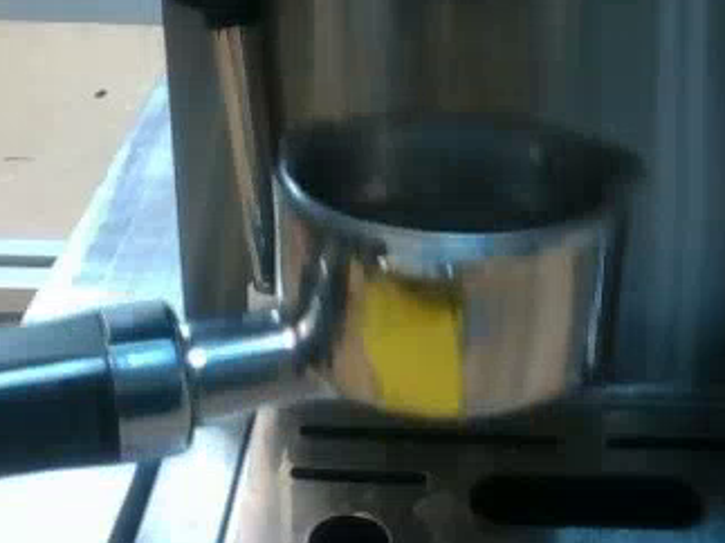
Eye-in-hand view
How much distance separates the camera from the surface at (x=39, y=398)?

About 22.3 centimetres from the camera.

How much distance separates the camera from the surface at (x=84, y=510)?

About 33.9 centimetres from the camera.

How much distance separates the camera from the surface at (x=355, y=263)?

About 22.4 centimetres from the camera.

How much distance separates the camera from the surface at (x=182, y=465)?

About 35.1 centimetres from the camera.

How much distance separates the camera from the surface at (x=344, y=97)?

About 32.3 centimetres from the camera.

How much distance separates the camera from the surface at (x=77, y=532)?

About 33.4 centimetres from the camera.

